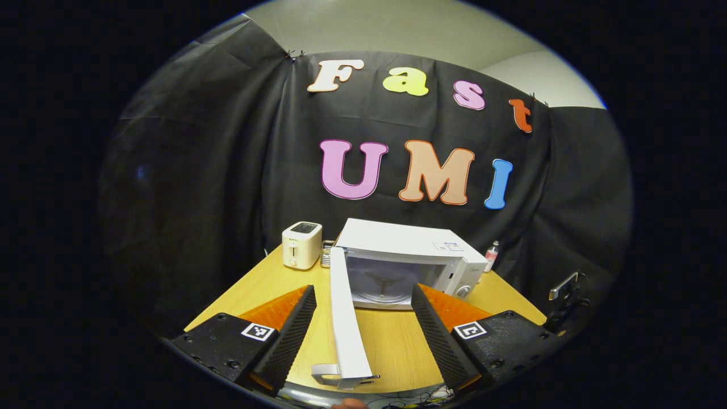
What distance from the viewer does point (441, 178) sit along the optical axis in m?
0.759

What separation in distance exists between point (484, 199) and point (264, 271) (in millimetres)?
1036

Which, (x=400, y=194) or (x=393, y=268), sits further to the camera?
(x=400, y=194)

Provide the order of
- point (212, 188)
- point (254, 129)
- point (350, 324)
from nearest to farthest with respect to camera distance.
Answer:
point (350, 324)
point (212, 188)
point (254, 129)

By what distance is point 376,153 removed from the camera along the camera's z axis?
756 mm

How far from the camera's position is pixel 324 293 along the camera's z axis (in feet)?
1.671

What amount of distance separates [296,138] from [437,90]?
0.754 meters

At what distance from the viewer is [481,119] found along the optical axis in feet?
2.236

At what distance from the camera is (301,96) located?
70.3cm

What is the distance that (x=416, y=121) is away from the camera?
72.0cm

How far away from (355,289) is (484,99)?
119.5 cm

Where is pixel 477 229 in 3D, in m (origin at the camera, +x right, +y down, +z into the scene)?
(0.584, 0.116, 0.801)

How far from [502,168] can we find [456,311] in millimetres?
960

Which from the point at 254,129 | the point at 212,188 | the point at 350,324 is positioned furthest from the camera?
the point at 254,129

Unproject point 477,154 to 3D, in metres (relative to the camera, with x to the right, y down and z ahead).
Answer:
(0.554, -0.303, 0.726)

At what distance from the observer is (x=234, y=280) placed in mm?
618

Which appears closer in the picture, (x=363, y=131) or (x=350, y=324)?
(x=350, y=324)

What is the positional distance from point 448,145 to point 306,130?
668mm

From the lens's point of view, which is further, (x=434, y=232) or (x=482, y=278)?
(x=482, y=278)

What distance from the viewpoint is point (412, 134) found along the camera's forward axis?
0.731m

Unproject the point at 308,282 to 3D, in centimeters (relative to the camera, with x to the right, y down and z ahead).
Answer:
(-19.1, 28.2, 55.6)

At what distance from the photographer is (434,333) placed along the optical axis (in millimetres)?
78

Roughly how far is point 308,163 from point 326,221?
324 mm
